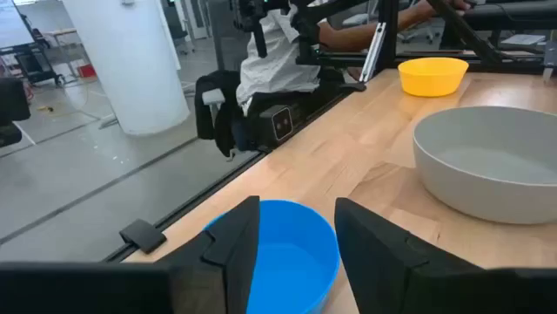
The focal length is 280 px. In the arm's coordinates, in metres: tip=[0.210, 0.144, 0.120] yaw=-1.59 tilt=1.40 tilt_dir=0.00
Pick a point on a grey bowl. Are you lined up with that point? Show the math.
Grey bowl: at (486, 146)
Going straight down, the gripper lands: below the picture
Offset right in the picture: about 0.235 m
Offset up in the picture: about 0.222 m
Picture right, in the arm's axes = (cos(yaw), sin(yaw)) = (cos(-1.59), sin(-1.59)) = (-0.019, -1.000)
Picture up, in the arm's axes = (-sin(yaw), cos(yaw)) = (1.000, -0.019)
Move = offset right * picture right + offset up * picture up = 0.235 * (-0.019, -1.000) + 0.222 * (1.000, -0.019) = (0.218, -0.239) m
New position = tip + move = (0.210, 0.144) + (0.218, -0.239) = (0.428, -0.095) m
Distance to move = sqrt(0.218^2 + (-0.239)^2) = 0.323 m
Lined up (within 0.02 m)? 0.323 >= 0.02, so no
